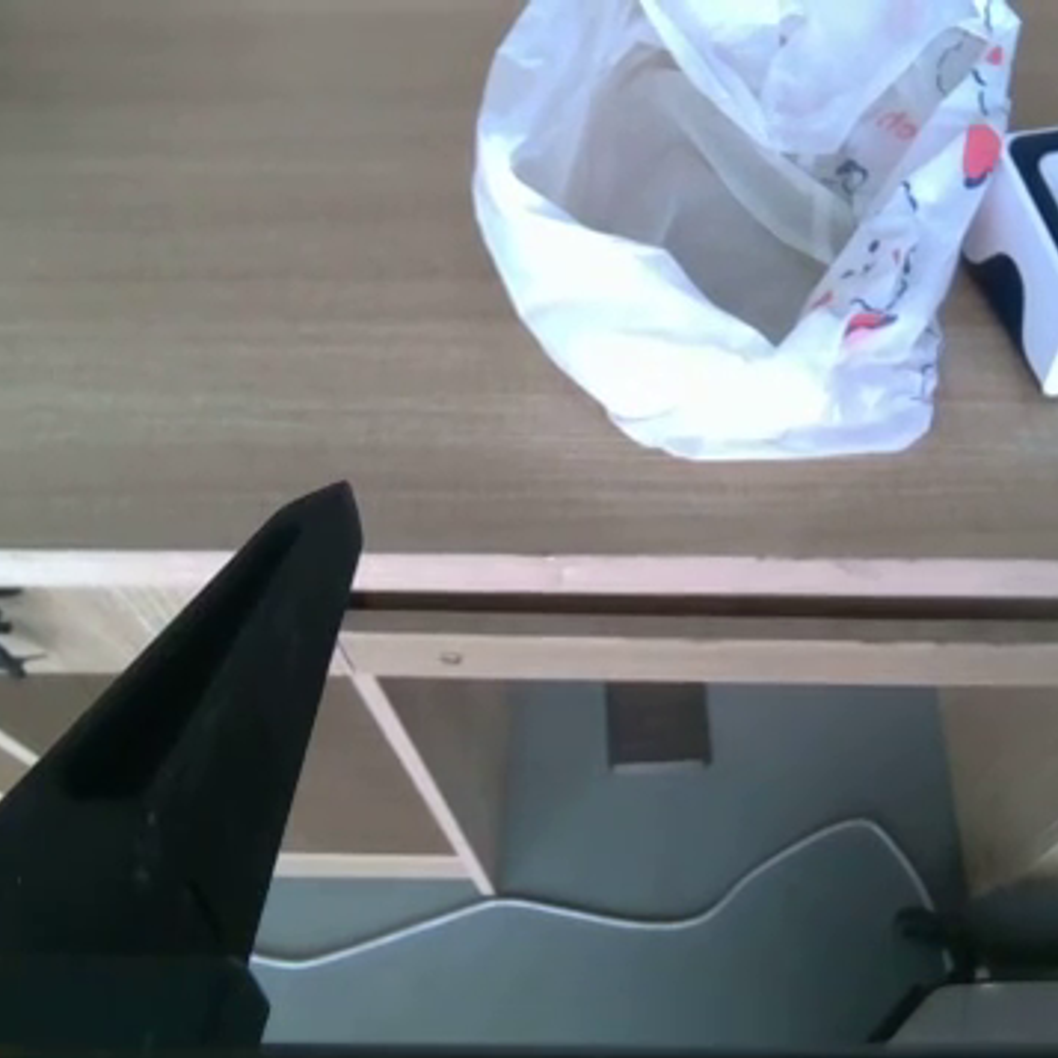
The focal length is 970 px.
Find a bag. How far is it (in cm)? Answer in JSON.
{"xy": [739, 146], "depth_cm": 52.9}
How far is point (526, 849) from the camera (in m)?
1.048
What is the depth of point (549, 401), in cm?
44.4
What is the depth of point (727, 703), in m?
1.149
